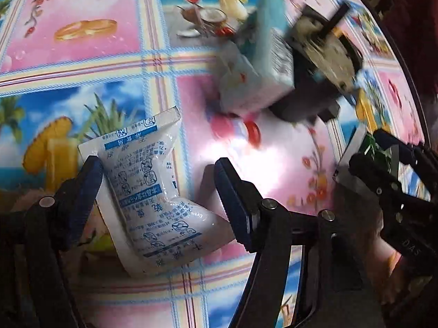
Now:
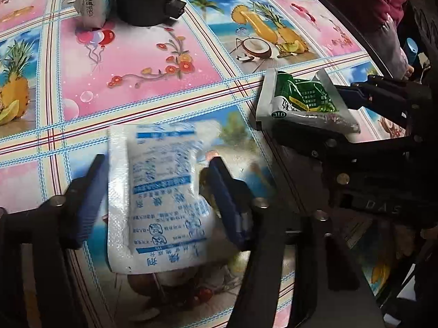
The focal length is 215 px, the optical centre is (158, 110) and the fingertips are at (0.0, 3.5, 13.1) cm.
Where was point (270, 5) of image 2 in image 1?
[377, 86]
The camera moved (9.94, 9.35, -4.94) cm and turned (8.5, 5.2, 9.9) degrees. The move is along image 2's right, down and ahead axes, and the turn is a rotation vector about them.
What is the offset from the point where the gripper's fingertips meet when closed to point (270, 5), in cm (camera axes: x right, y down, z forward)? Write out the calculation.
In image 1: (377, 86)
Lens distortion: noticeable, but triangulation still works here
Corrected for the turn = (377, 86) rotated by (-8.5, -5.2, -9.9) degrees = (334, 86)
Parallax in y = 86 - 5 = 81 px
Pixels from centre = 86 - 110 = -24 px
Depth = (focal length * move down - pixels from centre * move ahead) / parallax = (215 * 9.35 - (-24) * (-4.94)) / 81 = (2010.25 - 118.56) / 81 = 1891.69 / 81 = 23.4 cm
Right of the camera: about 15.0 cm
Down from the camera: about -14.0 cm
From the fingertips = (right, down, depth) - fingertips = (15.0, -14.0, 23.4) - (0.0, 3.5, 13.1) = (15.0, -17.5, 10.3) cm
Between the fingers? no
